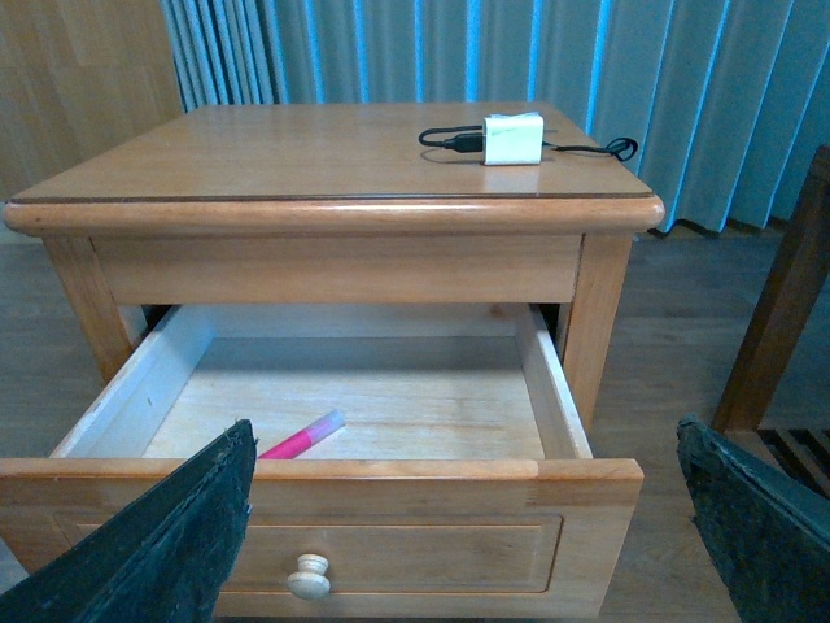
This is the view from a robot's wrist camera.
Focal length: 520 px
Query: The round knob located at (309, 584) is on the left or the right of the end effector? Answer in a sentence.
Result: The round knob located at (309, 584) is positioned to the gripper's left.
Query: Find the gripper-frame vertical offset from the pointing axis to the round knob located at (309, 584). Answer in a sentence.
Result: The up/down offset of the round knob located at (309, 584) from the tool axis, in the end effector's frame, is 21cm down.
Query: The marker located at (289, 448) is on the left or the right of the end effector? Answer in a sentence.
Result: The marker located at (289, 448) is positioned to the gripper's left.
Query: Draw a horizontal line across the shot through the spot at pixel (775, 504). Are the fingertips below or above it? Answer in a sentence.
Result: In the shot, the fingertips are above the spot at pixel (775, 504).
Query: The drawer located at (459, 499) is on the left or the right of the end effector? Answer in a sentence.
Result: The drawer located at (459, 499) is positioned to the gripper's right.
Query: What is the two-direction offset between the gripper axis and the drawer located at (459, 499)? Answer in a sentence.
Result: To line the gripper up with the drawer located at (459, 499) in its own frame, it should move 2cm right and 16cm down.
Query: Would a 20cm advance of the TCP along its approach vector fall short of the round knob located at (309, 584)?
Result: nope
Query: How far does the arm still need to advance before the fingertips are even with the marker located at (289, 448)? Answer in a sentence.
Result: For the fingertips to be even with the marker located at (289, 448), the arm must advance 24cm.
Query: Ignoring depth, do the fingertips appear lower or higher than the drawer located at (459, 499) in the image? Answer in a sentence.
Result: In the image, the fingertips appear higher than the drawer located at (459, 499).
